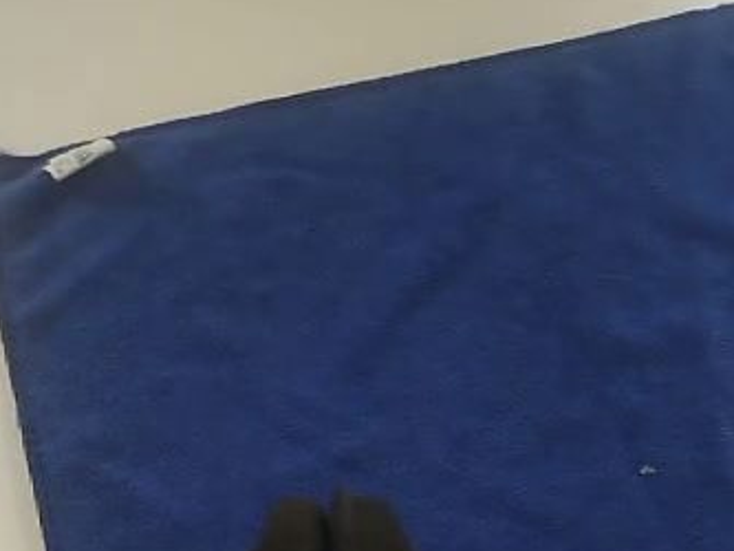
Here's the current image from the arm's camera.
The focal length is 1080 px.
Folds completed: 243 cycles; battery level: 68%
### the depth at the surface at (347, 276) (mm)? Just the number.
400

### How far is the towel at (536, 360) from where the picture was taken (mm)? Just the number.
390

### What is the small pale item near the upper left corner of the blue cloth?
A white tag

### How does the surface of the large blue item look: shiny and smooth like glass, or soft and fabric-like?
It looks soft and fabric-like, with gentle wrinkles.

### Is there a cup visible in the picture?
No, there isn't.

### Pick the farther one: the surface at (9, 82) or the surface at (688, 428).
surface at (9, 82)

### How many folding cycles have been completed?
243 folding cycles have been completed.

